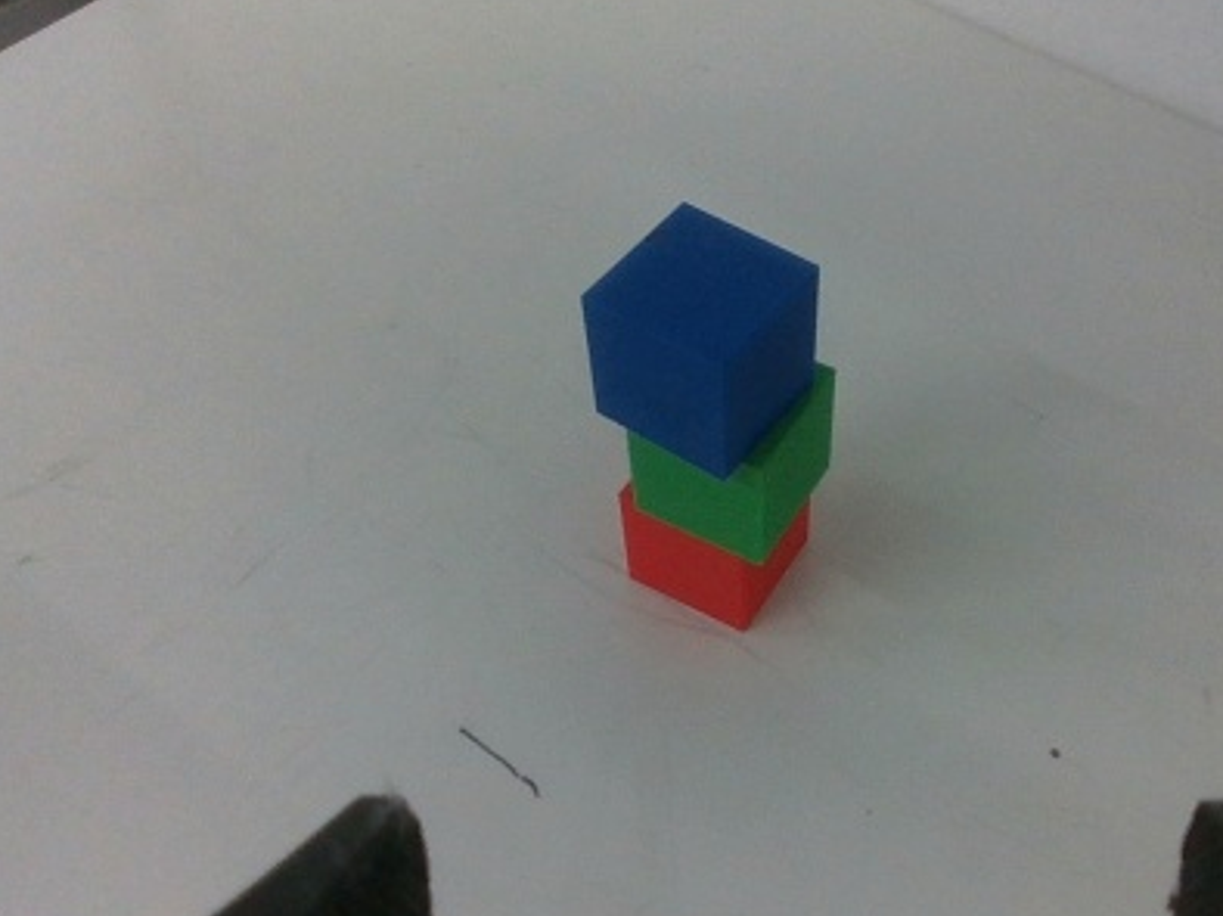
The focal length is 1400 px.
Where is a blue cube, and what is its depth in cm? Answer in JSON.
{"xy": [706, 302], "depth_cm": 40.3}
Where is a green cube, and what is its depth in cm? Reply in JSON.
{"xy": [740, 507], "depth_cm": 44.9}
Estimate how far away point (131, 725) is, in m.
0.486
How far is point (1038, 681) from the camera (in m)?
0.495
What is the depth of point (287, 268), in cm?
62.7
